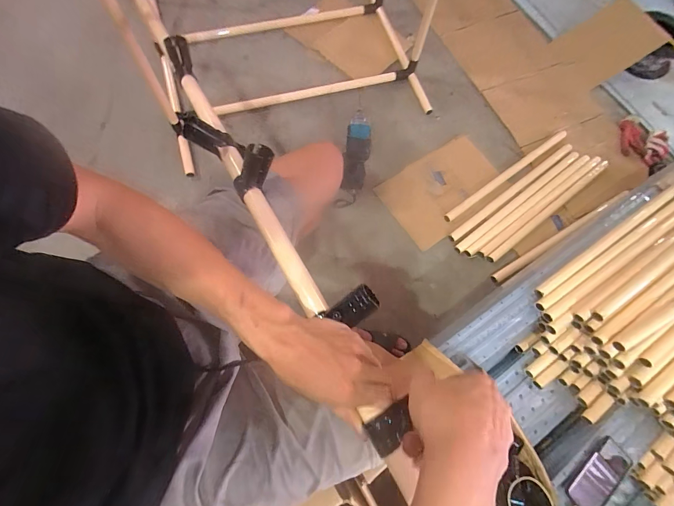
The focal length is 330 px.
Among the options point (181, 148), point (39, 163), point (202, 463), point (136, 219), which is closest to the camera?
point (39, 163)

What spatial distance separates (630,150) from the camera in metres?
1.142

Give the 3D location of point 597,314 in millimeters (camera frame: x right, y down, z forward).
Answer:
(592, 140, 741)

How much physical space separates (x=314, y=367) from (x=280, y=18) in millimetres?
1218

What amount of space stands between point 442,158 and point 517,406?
0.760m

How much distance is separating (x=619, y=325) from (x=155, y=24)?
3.851 ft

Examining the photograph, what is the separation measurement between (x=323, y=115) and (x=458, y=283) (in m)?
0.699

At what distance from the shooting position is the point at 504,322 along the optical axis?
0.806 meters

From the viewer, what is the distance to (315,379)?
0.294 metres

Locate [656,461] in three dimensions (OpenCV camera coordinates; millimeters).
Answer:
(697, 454, 710)

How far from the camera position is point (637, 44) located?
122.4 centimetres

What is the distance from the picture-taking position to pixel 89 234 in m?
0.326

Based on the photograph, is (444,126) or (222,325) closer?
(222,325)

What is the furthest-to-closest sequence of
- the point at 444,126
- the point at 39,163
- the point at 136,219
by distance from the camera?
the point at 444,126, the point at 136,219, the point at 39,163

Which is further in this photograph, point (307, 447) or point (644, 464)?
point (644, 464)

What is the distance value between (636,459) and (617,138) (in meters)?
1.030

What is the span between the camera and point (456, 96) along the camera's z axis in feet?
3.962

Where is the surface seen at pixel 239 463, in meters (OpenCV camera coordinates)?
(-0.112, 0.242, 0.375)

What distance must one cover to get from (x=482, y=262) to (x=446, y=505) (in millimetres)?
891

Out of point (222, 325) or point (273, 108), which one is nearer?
point (222, 325)

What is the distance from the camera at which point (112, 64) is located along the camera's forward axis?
1.138 meters

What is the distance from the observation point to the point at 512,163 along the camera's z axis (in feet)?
3.645

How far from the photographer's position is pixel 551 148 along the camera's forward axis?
1.153 meters
